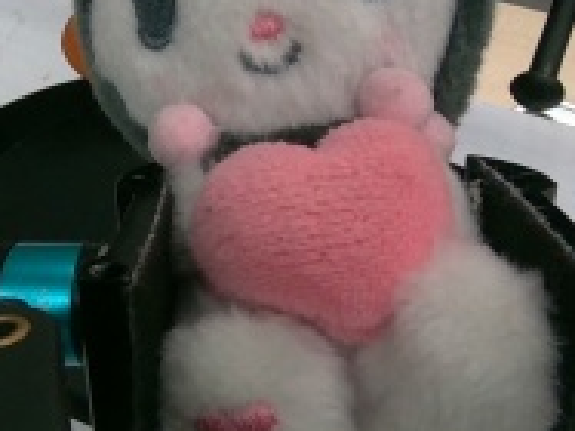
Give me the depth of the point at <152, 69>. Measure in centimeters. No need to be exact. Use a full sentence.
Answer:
The point at <152, 69> has a depth from the camera of 8 cm.
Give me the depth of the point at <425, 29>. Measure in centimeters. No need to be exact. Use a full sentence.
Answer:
The estimated depth of the point at <425, 29> from the camera is 7 cm.
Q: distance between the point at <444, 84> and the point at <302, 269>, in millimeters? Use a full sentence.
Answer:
The direct distance between the point at <444, 84> and the point at <302, 269> works out to 32 mm.
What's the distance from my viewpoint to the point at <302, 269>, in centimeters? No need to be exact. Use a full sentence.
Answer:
Looking through the camera, the point at <302, 269> is about 7 cm away.
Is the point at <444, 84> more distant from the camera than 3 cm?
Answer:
Yep
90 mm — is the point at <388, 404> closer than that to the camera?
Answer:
Yep
